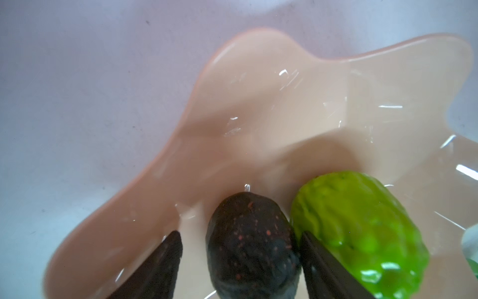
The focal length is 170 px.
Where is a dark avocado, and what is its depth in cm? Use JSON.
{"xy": [248, 246], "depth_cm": 8.1}
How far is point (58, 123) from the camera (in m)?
0.103
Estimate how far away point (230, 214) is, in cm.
9.4
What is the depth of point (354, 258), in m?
0.085
